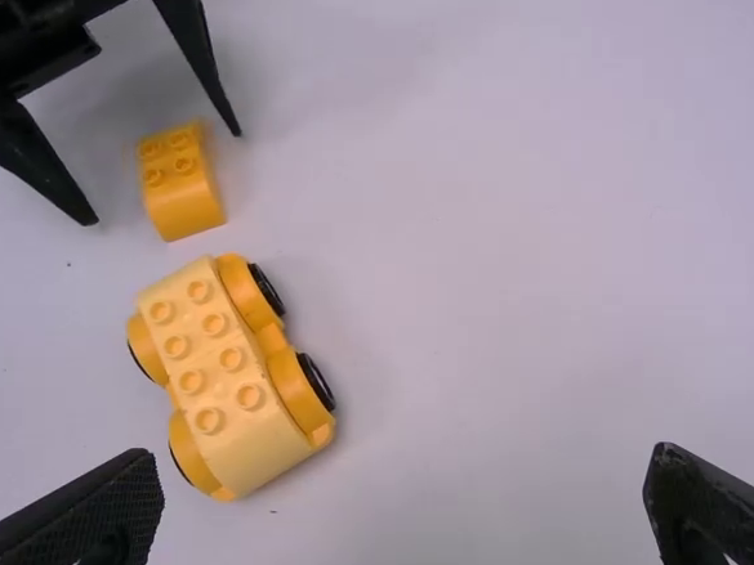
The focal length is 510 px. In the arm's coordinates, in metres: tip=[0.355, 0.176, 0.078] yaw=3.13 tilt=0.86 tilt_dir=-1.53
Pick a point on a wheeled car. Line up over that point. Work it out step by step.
Wheeled car: pixel (222, 376)
Spot straight below the gripper: (421, 491)
Gap right in the picture ≈ -0.069 m
Gap up in the picture ≈ 0.039 m
Picture right, in the arm's axes = (cos(yaw), sin(yaw)) = (cos(3.13), sin(3.13)) = (-1.000, 0.012)
Picture up, in the arm's axes = (-sin(yaw), cos(yaw)) = (-0.012, -1.000)
Move = gap right · picture right + gap up · picture up = -0.069 · (-1.000, 0.012) + 0.039 · (-0.012, -1.000) = (0.069, -0.040) m
New position = tip + move = (0.355, 0.176) + (0.069, -0.040) = (0.424, 0.136) m
Distance to move = √(0.069² + (-0.040)²) = 0.080 m
Lined up already (within 0.02 m)? 0.080 ≥ 0.02, so no
